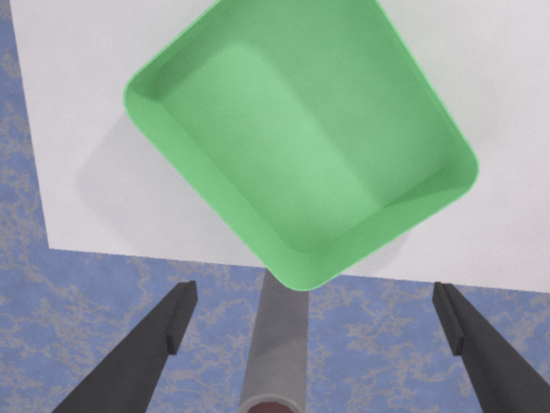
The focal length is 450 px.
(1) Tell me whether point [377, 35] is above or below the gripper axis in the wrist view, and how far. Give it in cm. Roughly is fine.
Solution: up: 7 centimetres
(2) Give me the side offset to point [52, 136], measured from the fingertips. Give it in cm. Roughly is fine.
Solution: left: 27 centimetres
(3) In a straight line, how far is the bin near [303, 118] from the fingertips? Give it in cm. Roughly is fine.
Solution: 29 centimetres
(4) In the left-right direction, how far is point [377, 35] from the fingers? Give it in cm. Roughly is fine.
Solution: right: 6 centimetres
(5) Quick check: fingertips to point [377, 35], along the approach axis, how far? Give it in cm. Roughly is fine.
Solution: 29 centimetres
